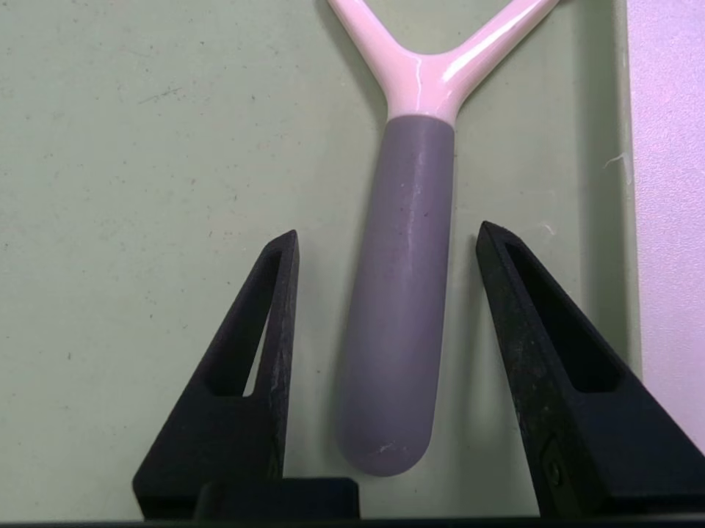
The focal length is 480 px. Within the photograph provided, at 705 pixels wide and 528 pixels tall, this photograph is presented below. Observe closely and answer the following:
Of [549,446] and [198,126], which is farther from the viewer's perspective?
[198,126]

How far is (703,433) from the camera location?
13.8 cm

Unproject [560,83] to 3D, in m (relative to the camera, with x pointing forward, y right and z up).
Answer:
(0.144, 0.064, 0.055)

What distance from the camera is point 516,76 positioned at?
146 millimetres

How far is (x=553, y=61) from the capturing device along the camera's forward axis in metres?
0.145

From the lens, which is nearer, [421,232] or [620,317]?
[421,232]

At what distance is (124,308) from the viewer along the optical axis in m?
0.159

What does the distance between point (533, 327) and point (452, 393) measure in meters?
0.059

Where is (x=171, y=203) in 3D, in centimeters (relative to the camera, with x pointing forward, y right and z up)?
(15.9, -6.1, 2.0)

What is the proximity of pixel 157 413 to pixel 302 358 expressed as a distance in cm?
5.4

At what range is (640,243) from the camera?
0.139 m

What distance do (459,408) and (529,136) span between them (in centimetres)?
8.5

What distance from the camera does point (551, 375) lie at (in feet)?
0.264

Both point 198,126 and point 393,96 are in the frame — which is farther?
point 198,126

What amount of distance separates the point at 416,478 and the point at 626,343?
0.241 ft

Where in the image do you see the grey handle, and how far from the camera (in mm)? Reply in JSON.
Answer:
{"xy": [407, 257], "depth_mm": 113}

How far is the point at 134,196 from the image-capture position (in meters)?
0.160

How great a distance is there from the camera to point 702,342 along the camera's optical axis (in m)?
0.138
